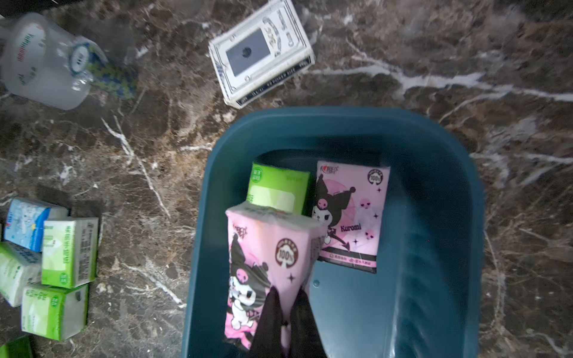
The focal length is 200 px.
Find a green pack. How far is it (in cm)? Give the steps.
Position in the image: (277, 187)
Edge pixels: (249, 183), (306, 193)
Size in pixels = sqrt((306 - 249)^2 + (193 - 183)^2) = 58 px
Physical size ≈ 4.7 cm
Distance = focal length * physical size / size in pixels = 200 * 4.7 / 58 = 16.2 cm
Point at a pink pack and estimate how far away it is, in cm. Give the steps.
Position in the image: (351, 187)
Edge pixels: (312, 211), (381, 220)
Size in pixels = sqrt((381 - 312)^2 + (220 - 211)^2) = 70 px
Physical size ≈ 5.0 cm
Distance = focal length * physical size / size in pixels = 200 * 5.0 / 70 = 14.3 cm
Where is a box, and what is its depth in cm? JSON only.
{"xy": [70, 235], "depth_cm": 23.5}
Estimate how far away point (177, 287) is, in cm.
22.4
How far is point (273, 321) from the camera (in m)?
0.072
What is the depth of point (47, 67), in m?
0.242
